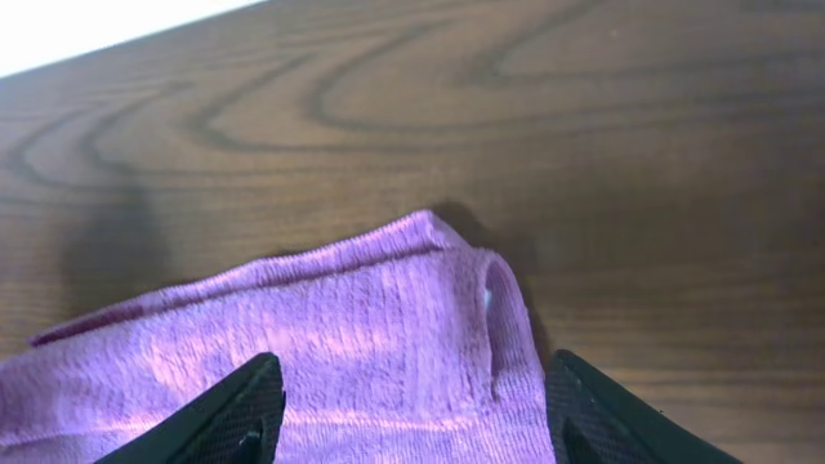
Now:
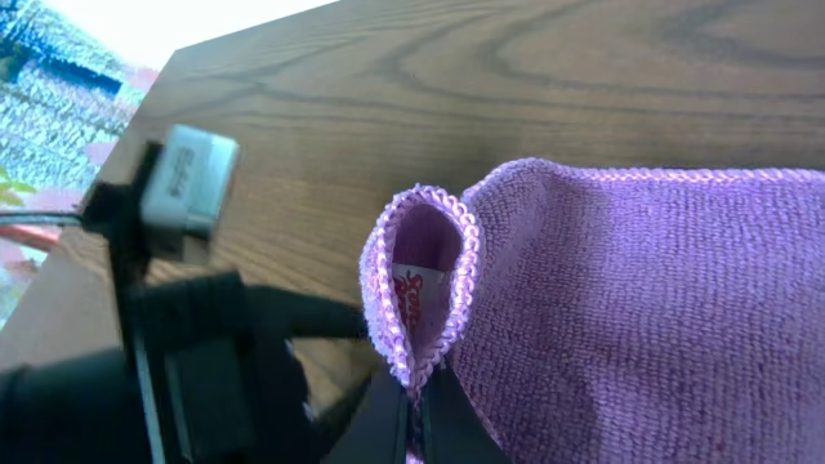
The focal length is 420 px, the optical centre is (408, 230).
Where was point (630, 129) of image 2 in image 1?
[168, 205]
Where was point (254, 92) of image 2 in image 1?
out of view
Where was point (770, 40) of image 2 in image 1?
[236, 133]
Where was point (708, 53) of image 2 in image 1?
[209, 143]
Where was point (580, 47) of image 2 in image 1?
[145, 138]
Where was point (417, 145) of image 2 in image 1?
[35, 235]
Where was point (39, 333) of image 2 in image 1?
out of view
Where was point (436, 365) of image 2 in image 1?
on the gripper
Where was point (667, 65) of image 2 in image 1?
[189, 152]
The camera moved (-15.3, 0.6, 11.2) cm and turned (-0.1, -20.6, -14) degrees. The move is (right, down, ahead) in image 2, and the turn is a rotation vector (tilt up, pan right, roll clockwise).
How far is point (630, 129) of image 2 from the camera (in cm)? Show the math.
Match in image 1: (168, 205)
Lens distortion: small
Without the rotation = (168, 205) rotated by (0.1, 20.6, 14) degrees = (350, 174)
Disparity in x = 350 - 630 = -280 px
Pixels from centre = 350 - 408 = -58 px
Depth = (focal length * move right - pixels from centre * move ahead) / disparity = (420 * (-15.3) - (-58) * 11.2) / (-280) = (-6426 - (-649.6)) / (-280) = -5776.4 / (-280) = 20.6 cm
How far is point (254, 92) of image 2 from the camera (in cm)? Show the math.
Match in image 1: out of view, so can't triangulate
Estimated depth ~ 44.5 cm
